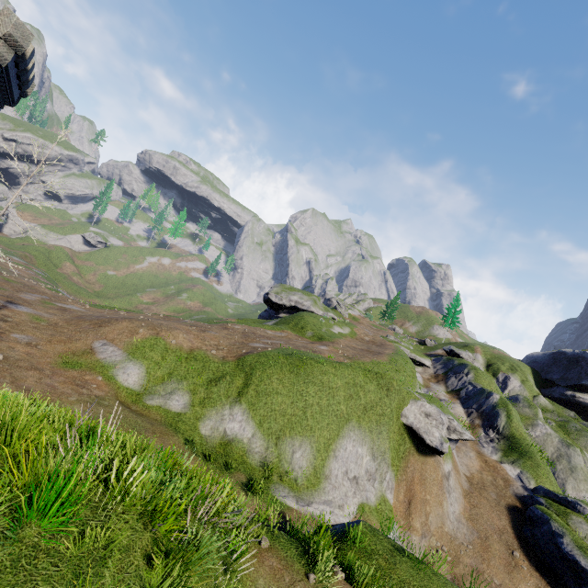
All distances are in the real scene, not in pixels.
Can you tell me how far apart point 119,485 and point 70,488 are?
0.80m

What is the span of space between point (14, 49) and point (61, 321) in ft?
62.6

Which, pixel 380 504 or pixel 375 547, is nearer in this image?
pixel 375 547

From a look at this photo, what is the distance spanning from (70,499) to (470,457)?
27.4 metres

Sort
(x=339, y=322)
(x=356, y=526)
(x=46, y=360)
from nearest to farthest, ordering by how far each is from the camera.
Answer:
1. (x=356, y=526)
2. (x=46, y=360)
3. (x=339, y=322)

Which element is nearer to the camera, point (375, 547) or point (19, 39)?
point (375, 547)

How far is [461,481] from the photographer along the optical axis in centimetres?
1986

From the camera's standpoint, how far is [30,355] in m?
14.1

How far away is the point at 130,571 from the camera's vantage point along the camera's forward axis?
169 inches

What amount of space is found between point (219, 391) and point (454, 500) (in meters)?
16.0

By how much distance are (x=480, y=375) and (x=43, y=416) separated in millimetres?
42337

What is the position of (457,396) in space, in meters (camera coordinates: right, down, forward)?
(18.88, 11.79, 33.84)

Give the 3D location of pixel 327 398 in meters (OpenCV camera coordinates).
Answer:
(2.11, 6.57, 18.52)

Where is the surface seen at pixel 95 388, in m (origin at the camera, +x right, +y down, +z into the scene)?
(-9.69, 4.59, 14.32)

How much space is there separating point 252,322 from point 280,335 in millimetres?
11399

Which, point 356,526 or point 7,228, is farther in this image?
point 7,228

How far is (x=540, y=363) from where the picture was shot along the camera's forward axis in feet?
163

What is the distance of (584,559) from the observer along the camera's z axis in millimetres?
15117

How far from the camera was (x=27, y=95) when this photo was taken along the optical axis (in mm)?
27953

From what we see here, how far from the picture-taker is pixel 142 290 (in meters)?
78.4

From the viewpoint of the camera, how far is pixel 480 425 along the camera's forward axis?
27953 mm

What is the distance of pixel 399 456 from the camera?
1844 centimetres

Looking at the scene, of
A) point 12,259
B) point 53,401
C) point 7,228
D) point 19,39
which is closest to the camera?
point 53,401
